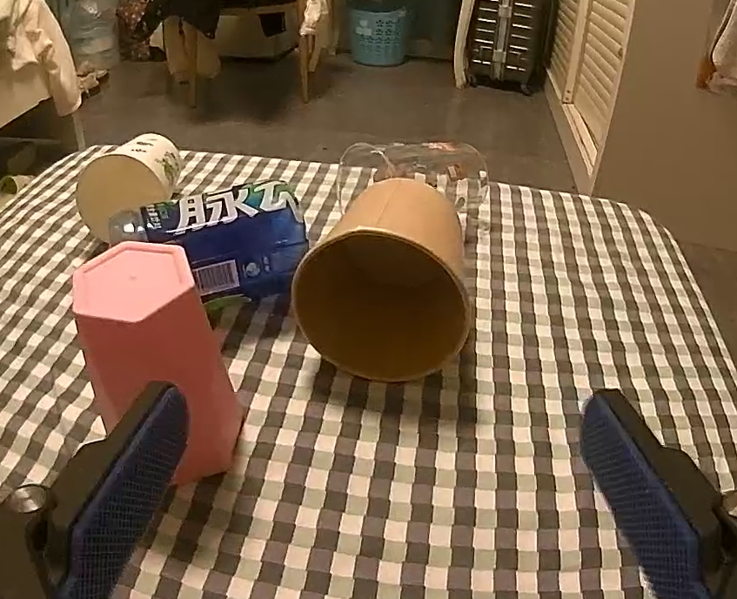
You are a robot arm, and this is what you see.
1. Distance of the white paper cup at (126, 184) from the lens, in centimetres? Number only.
33.6
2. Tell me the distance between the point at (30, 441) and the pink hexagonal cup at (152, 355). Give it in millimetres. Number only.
116
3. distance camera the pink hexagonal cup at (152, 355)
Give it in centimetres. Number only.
18.1
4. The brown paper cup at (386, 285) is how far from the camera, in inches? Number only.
12.9
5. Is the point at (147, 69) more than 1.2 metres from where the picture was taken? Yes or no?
Yes.
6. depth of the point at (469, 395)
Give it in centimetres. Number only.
27.7
